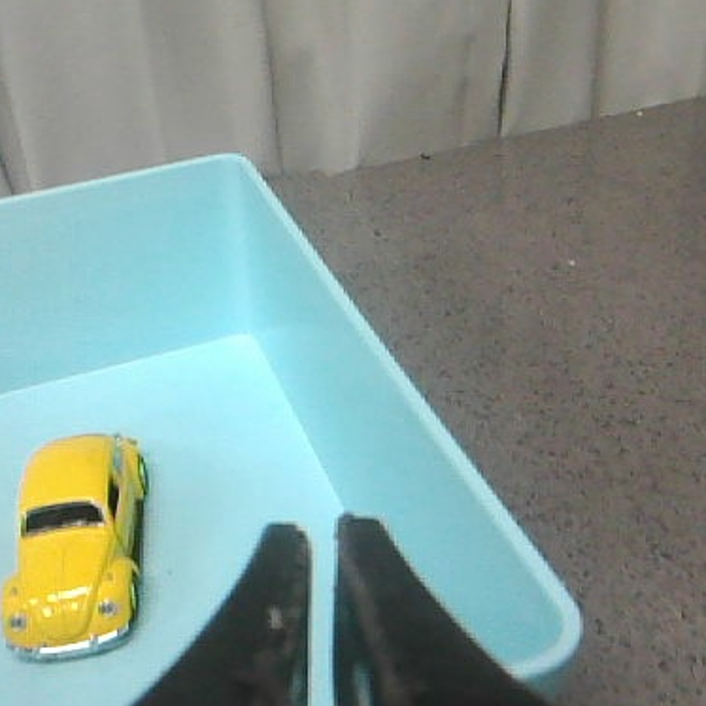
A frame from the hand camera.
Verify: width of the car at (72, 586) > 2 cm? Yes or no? yes
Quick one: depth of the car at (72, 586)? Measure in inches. Its depth is about 12.9 in.
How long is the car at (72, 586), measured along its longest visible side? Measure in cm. I make the car at (72, 586) about 8.7 cm.
